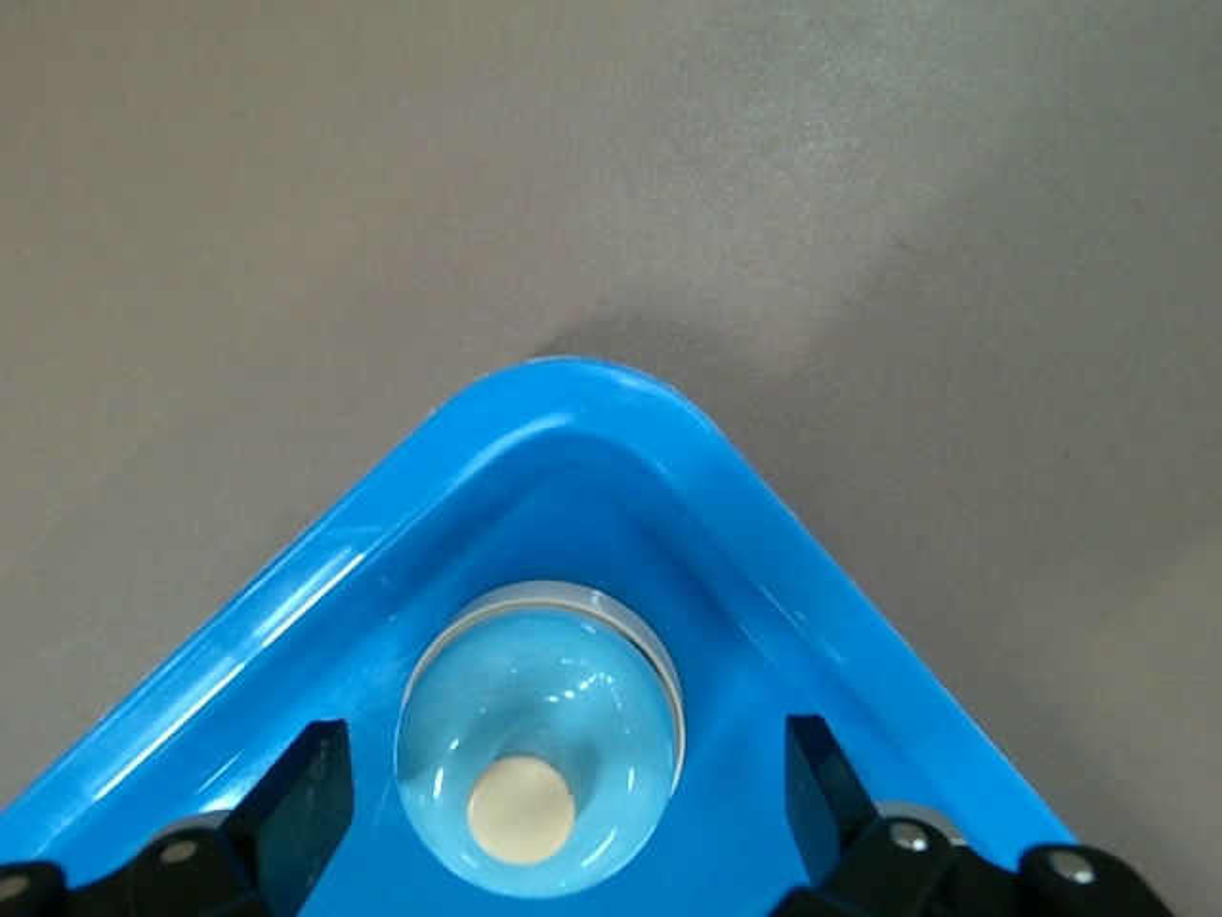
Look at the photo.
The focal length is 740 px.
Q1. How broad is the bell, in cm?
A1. 5.8 cm

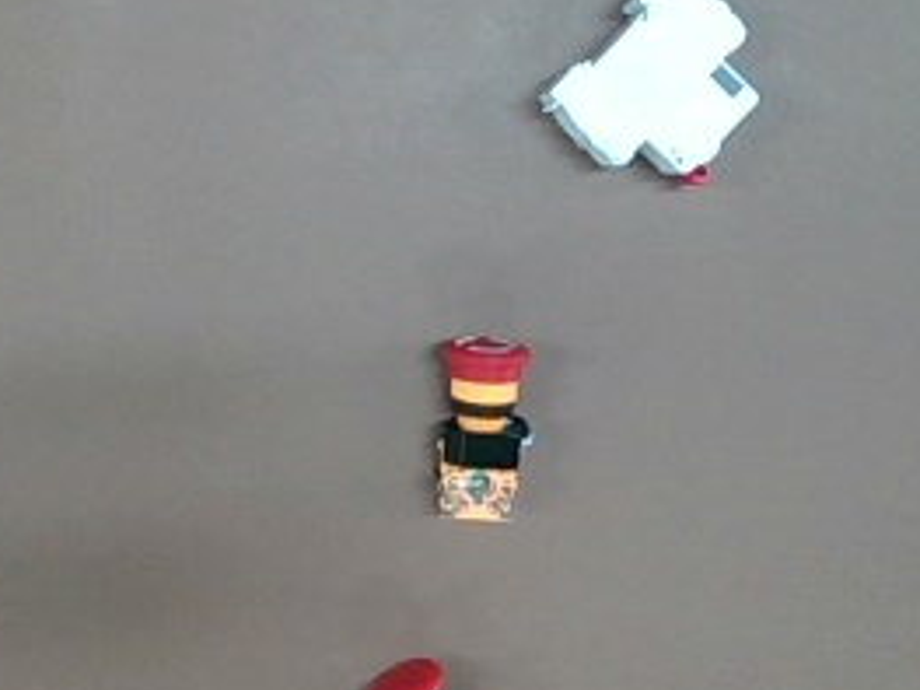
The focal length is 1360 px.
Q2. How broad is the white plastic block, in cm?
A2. 8.2 cm

